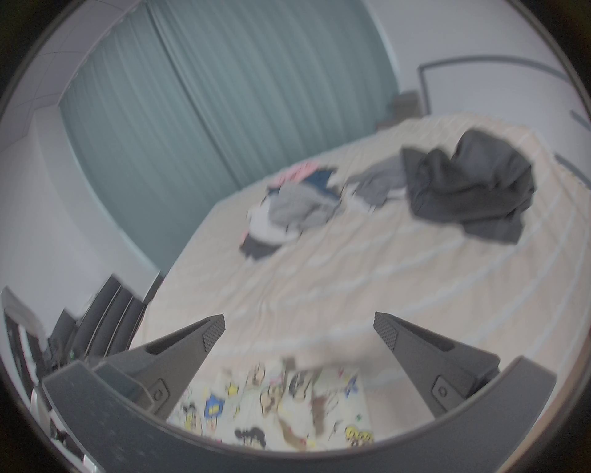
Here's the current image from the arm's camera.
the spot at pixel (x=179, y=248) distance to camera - 167.3 cm
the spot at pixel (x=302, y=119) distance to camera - 112.9 cm
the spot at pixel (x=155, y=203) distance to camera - 131.4 cm
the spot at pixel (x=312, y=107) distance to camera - 107.5 cm
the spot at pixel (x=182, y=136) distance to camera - 104.7 cm
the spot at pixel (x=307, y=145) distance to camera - 126.3 cm
